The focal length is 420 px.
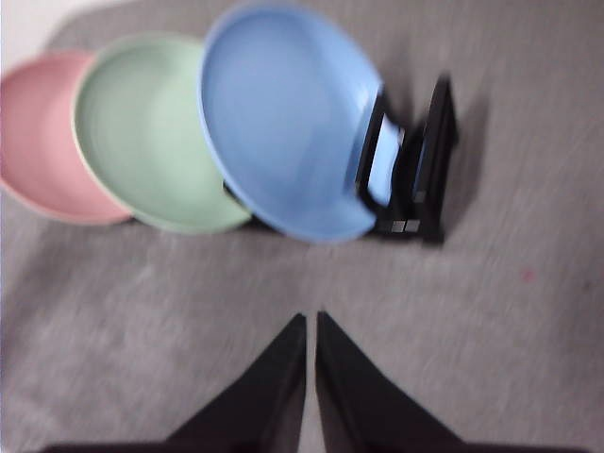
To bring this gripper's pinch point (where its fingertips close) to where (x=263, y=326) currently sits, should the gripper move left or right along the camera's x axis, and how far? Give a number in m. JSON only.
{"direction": "left", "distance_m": 0.042}

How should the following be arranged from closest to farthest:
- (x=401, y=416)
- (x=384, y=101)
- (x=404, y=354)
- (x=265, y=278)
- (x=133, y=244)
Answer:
(x=401, y=416), (x=404, y=354), (x=384, y=101), (x=265, y=278), (x=133, y=244)

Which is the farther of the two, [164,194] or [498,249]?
[164,194]

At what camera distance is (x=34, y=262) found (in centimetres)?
54.5

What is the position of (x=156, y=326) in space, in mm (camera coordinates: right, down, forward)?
(-152, 100, 423)

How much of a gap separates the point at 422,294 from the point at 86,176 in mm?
378

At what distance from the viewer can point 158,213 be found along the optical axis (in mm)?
381

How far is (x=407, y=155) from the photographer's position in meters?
0.382

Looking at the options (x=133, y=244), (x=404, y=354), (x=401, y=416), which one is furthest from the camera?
(x=133, y=244)

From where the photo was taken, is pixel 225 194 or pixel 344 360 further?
pixel 225 194

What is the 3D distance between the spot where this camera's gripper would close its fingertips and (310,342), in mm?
240

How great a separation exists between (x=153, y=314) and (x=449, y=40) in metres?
0.422

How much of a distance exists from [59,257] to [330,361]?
1.775 feet

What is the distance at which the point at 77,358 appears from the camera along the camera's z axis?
444mm

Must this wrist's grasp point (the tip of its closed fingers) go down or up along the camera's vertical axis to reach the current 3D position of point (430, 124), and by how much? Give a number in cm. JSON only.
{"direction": "up", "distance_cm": 10.6}

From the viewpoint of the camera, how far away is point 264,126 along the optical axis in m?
0.343

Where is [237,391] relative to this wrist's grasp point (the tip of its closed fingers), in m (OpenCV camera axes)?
(-0.015, 0.002, -0.043)

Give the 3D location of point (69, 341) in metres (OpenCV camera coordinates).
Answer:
(-0.258, 0.125, 0.459)

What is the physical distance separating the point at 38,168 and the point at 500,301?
46.7 cm

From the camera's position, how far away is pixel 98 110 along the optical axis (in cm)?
37.2

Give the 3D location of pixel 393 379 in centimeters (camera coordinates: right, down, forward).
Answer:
(6.2, 11.5, 31.8)

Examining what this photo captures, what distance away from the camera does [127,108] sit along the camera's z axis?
40.0 centimetres

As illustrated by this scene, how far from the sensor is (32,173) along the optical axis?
449mm

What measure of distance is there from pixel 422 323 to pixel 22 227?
1.828ft

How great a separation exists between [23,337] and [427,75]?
21.13 inches

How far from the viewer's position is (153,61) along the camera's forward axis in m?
0.413
